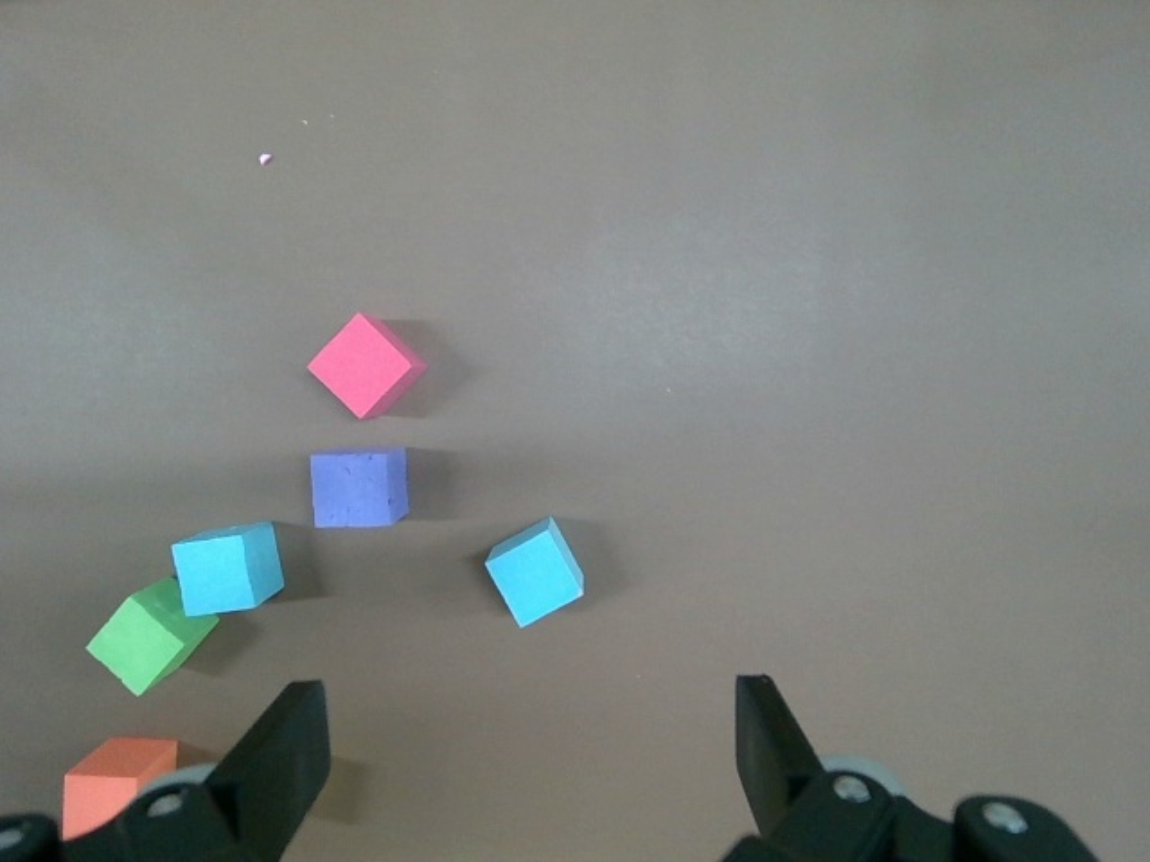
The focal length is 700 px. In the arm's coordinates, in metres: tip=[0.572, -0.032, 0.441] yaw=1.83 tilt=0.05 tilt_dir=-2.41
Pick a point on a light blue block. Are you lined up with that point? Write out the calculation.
Light blue block: at (532, 566)
Spot straight below the gripper: (572, 463)
Error right in the image ~ -0.031 m
Error up in the image ~ -0.075 m
Image right, in the arm's axes = (cos(yaw), sin(yaw)) = (cos(1.83), sin(1.83)) = (-0.256, 0.967)
Image up, in the arm's axes = (-sin(yaw), cos(yaw)) = (-0.967, -0.256)
Move = error right * image right + error up * image up = -0.031 * (-0.256, 0.967) + (-0.075) * (-0.967, -0.256) = (0.080, -0.011) m
New position = tip + move = (0.572, -0.032) + (0.080, -0.011) = (0.652, -0.043) m
Distance to move = sqrt(0.080**2 + (-0.011)**2) = 0.081 m
Lined up (within 0.02 m)? 0.081 >= 0.02, so no
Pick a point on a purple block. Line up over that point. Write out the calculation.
Purple block: at (356, 485)
Spot straight below the gripper: (572, 463)
Error right in the image ~ -0.170 m
Error up in the image ~ -0.009 m
Image right, in the arm's axes = (cos(yaw), sin(yaw)) = (cos(1.83), sin(1.83)) = (-0.256, 0.967)
Image up, in the arm's axes = (-sin(yaw), cos(yaw)) = (-0.967, -0.256)
Move = error right * image right + error up * image up = -0.170 * (-0.256, 0.967) + (-0.009) * (-0.967, -0.256) = (0.052, -0.162) m
New position = tip + move = (0.572, -0.032) + (0.052, -0.162) = (0.624, -0.194) m
Distance to move = sqrt(0.052**2 + (-0.162)**2) = 0.170 m
Lined up before the move (within 0.02 m)? 0.170 >= 0.02, so no
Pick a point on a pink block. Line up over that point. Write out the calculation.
Pink block: at (365, 363)
Spot straight below the gripper: (572, 463)
Error right in the image ~ -0.160 m
Error up in the image ~ 0.088 m
Image right, in the arm's axes = (cos(yaw), sin(yaw)) = (cos(1.83), sin(1.83)) = (-0.256, 0.967)
Image up, in the arm's axes = (-sin(yaw), cos(yaw)) = (-0.967, -0.256)
Move = error right * image right + error up * image up = -0.160 * (-0.256, 0.967) + 0.088 * (-0.967, -0.256) = (-0.044, -0.177) m
New position = tip + move = (0.572, -0.032) + (-0.044, -0.177) = (0.528, -0.209) m
Distance to move = sqrt((-0.044)**2 + (-0.177)**2) = 0.182 m
Lined up before the move (within 0.02 m)? 0.182 >= 0.02, so no
